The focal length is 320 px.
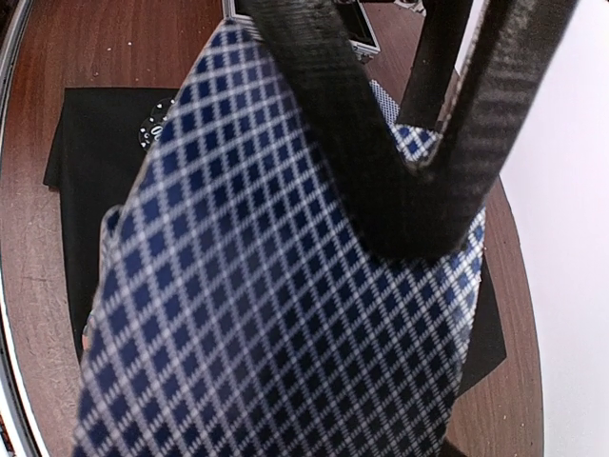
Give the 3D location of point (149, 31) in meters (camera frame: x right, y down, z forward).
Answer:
(-0.167, -0.203, 0.268)

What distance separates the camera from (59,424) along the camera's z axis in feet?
0.518

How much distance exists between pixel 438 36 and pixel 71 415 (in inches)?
11.80

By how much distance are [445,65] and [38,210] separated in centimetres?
27.4

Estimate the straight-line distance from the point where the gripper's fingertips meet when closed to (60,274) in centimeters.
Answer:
21.2

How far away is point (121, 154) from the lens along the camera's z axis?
227 millimetres

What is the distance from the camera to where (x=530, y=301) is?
487 mm

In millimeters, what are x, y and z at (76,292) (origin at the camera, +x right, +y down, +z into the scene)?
(-170, 49, 190)

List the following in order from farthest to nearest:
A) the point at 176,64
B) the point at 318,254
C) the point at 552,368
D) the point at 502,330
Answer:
the point at 552,368
the point at 502,330
the point at 176,64
the point at 318,254

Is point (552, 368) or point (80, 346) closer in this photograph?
point (80, 346)

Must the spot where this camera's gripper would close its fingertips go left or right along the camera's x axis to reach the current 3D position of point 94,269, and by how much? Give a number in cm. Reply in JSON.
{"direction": "left", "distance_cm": 16.0}

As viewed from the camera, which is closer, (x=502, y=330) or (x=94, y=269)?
(x=94, y=269)

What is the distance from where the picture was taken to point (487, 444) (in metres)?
0.357

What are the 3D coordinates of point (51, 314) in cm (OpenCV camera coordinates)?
(-19.0, 6.6, 17.9)

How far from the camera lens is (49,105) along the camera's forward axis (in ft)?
0.679

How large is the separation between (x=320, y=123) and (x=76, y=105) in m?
0.269

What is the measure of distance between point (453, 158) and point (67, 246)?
9.88 inches

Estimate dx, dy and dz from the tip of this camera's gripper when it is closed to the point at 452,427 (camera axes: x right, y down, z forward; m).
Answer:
(0.182, 0.205, 0.239)

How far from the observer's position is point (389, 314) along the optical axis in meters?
0.053

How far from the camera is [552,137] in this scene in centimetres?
43.3

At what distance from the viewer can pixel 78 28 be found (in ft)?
0.754

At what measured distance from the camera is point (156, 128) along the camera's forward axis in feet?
0.795

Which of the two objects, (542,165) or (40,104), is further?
(542,165)

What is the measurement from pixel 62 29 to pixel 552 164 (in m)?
0.715

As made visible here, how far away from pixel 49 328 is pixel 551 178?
2.256 feet

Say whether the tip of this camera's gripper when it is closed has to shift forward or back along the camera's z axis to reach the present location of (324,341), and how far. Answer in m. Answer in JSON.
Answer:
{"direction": "back", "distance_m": 0.044}

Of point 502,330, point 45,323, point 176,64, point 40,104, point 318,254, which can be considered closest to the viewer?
point 318,254
